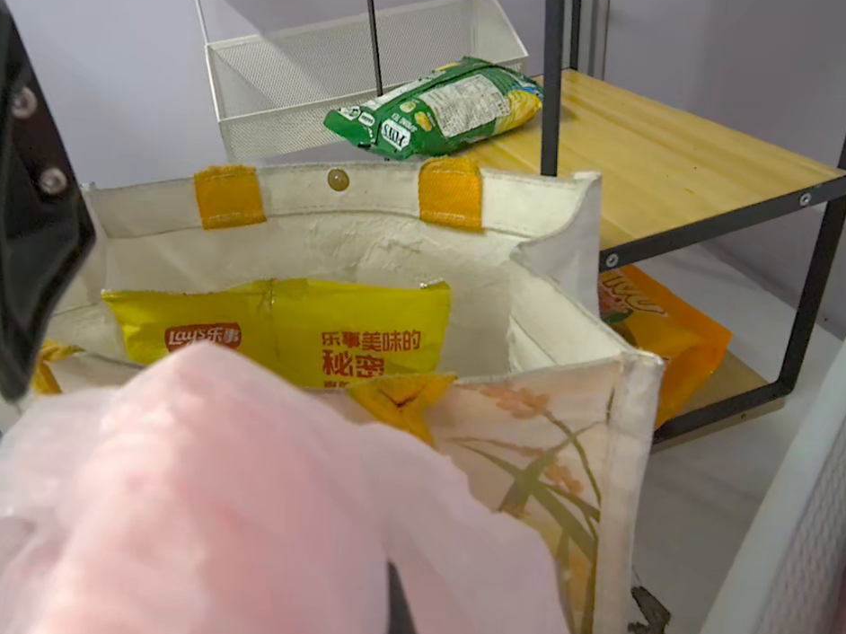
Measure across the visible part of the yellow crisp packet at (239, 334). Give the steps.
True span ≈ 16.3 cm
Endpoints: (122, 334), (445, 334)
Span in pixels = 445 − 122 = 323 px
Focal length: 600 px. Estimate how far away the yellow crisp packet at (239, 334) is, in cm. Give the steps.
Depth = focal length × true span ÷ span in pixels = 600 × 16.3 ÷ 323 = 30.3 cm
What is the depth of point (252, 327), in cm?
30.7
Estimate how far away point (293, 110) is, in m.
0.580
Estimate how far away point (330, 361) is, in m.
0.311
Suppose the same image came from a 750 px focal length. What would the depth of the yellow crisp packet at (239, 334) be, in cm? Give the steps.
Depth = focal length × true span ÷ span in pixels = 750 × 16.3 ÷ 323 = 37.8 cm
